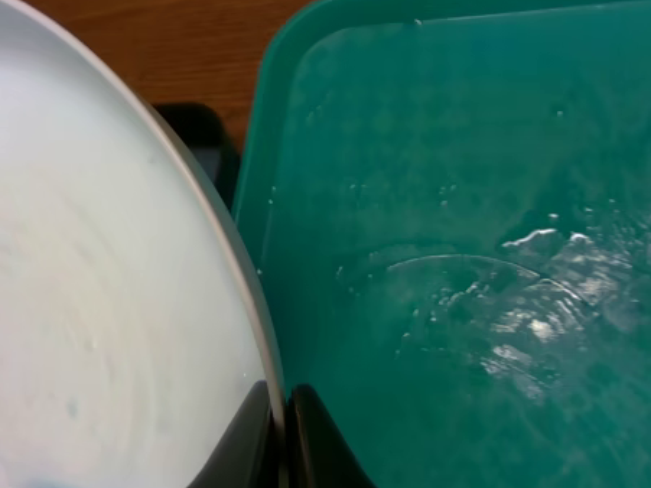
depth of point (602, 280)
Report lengths in mm. A rough figure will do.
209 millimeters.
Which object lies further away from the lens, point (416, 329) or point (272, 199)?
Point (272, 199).
How far is point (507, 32) from where the picture was taken, in mm? A rough figure will do.
250 millimeters.
So how far away from us is point (576, 120) in this picture, in mm? A rough figure will do.
229 millimeters.
What's the distance from my viewpoint to point (351, 422), in mm? A rough figure will do.
218 millimeters.
What's the z-distance of point (562, 106) from the camera, in mm? A rough figure will do.
233 millimeters.
